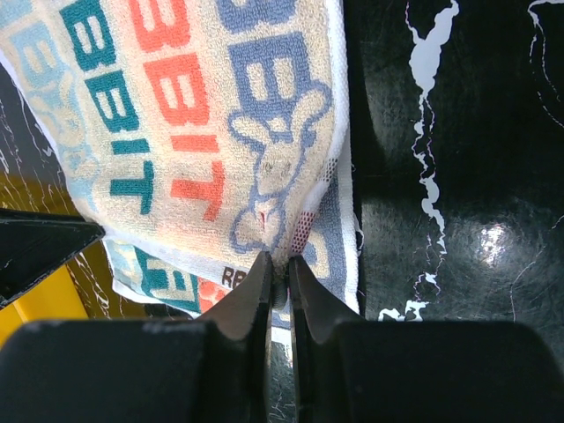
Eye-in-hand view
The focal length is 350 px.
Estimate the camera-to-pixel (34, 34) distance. 9.1 inches.
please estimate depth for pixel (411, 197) 6.0 inches.
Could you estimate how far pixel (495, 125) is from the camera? 4.9 inches.
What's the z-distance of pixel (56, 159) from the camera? 12.0 inches.
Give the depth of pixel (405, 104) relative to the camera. 5.4 inches.
